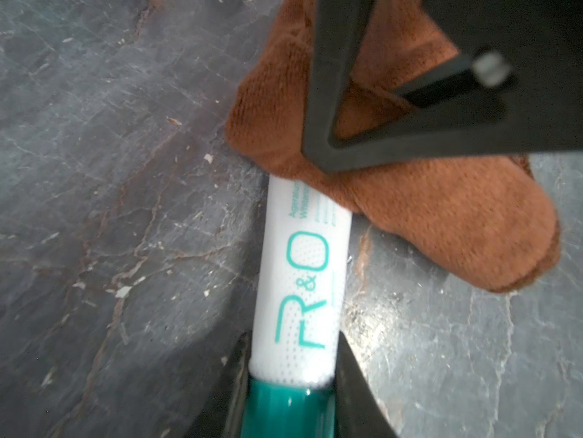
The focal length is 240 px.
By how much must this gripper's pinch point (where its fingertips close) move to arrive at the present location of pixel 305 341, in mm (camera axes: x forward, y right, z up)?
(-20, 6, 13)

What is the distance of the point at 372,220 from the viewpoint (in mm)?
105

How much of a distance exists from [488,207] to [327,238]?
0.198ft

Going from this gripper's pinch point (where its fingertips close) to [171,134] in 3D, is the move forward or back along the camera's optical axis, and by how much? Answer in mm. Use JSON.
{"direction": "forward", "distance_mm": 20}

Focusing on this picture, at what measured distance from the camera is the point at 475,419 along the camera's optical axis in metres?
0.109

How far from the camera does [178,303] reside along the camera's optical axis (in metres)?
0.097

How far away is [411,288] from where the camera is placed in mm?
120

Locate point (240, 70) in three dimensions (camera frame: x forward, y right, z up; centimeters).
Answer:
(13.6, -2.9, 7.8)

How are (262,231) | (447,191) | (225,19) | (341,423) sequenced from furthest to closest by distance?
(225,19) > (262,231) > (447,191) > (341,423)

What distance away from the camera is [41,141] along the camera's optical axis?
0.103m

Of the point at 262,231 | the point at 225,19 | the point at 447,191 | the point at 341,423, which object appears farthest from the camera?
the point at 225,19

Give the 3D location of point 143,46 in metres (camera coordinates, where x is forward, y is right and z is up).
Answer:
(0.127, -0.079, 0.086)

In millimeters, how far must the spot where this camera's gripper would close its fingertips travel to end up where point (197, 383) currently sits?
35

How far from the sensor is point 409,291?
0.392 ft

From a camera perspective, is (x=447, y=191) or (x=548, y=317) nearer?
(x=447, y=191)

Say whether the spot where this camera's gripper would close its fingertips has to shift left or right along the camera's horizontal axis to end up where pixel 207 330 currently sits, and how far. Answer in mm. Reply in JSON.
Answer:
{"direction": "left", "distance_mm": 32}

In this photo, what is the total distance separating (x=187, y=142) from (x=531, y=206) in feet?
0.474

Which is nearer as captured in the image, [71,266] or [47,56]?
[71,266]

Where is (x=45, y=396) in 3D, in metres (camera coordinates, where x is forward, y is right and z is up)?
(0.081, -0.082, -0.055)

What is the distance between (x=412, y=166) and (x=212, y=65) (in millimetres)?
116

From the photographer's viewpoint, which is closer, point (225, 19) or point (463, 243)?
point (463, 243)

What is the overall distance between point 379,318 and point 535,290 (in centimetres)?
9.6

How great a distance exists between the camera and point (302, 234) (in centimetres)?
8.9

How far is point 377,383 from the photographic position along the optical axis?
10.5 centimetres

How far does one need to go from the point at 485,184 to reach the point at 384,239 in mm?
48

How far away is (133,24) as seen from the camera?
0.129 metres

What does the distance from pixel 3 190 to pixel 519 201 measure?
0.650ft
